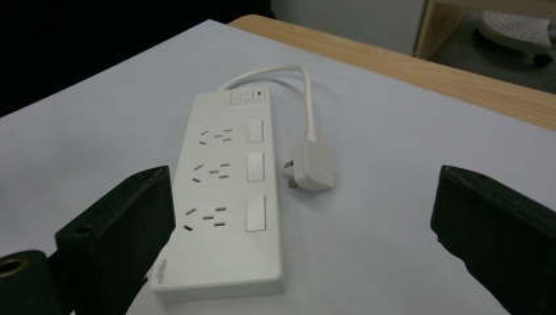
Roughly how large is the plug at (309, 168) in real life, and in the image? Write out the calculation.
Real size: about 4.1 cm
Opposite edges: (305, 141), (313, 191)
Apparent size = sqrt((313 - 305)^2 + (191 - 141)^2) = 51 px
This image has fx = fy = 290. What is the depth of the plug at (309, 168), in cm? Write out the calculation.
Distance = focal length * real size / apparent size = 290 * 4.1 / 51 = 23.3 cm
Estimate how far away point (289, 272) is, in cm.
20.1
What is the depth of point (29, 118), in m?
0.37
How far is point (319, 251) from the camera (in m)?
0.21
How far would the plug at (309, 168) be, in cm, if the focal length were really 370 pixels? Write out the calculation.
Distance = focal length * real size / apparent size = 370 * 4.1 / 51 = 29.7 cm
